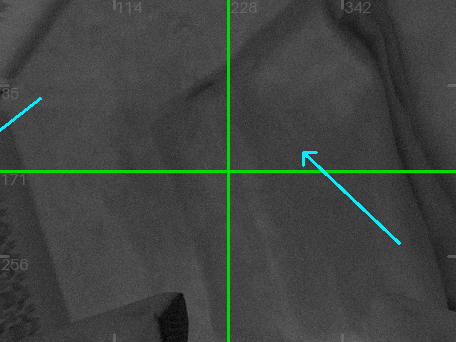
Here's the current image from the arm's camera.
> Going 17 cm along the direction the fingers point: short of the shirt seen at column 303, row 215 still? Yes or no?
No
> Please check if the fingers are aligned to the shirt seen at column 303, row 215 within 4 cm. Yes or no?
No
